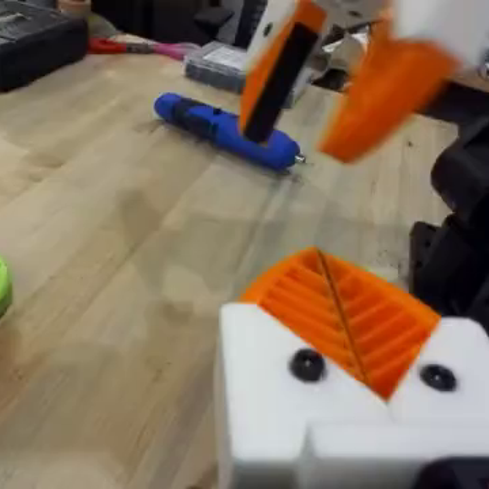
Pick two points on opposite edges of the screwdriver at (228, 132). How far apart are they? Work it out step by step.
Physical size ≈ 4.7 cm
Edge pixels: (223, 148), (236, 114)
Size in the image = √((236 - 223)² + (148 - 114)²) = 36 px
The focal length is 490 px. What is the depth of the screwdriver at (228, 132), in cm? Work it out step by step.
Depth = focal length · physical size / size in the image = 490 · 4.7 / 36 = 64.0 cm
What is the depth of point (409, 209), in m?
0.592
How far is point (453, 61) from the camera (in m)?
0.196
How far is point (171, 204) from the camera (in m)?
0.519
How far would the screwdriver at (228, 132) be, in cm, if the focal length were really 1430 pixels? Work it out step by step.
Depth = focal length · physical size / size in the image = 1430 · 4.7 / 36 = 186.7 cm
